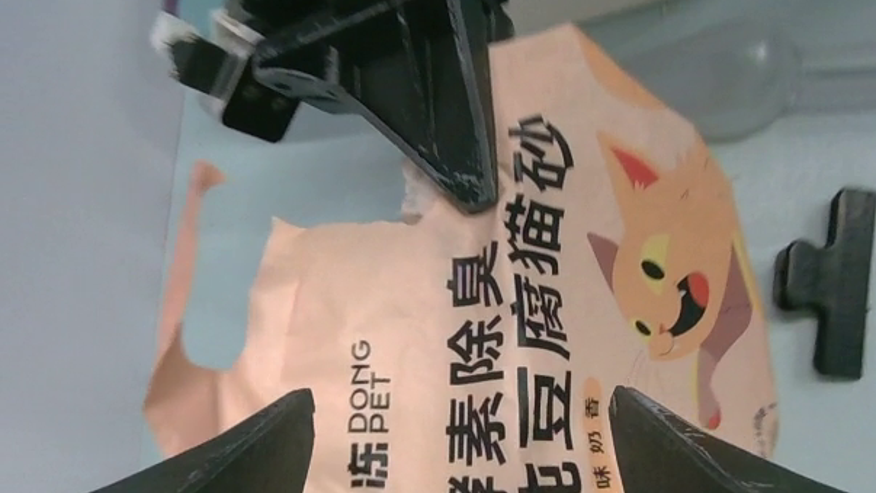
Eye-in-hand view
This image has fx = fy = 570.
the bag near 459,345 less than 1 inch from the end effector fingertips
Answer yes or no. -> No.
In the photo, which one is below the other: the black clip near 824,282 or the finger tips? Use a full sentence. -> In the photo, the finger tips are below the black clip near 824,282.
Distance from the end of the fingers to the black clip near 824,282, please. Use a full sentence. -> From the end effector fingertips to the black clip near 824,282 it is 9.5 inches.
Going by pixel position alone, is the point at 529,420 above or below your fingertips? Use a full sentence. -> In the picture, the point at 529,420 is below the fingertips.
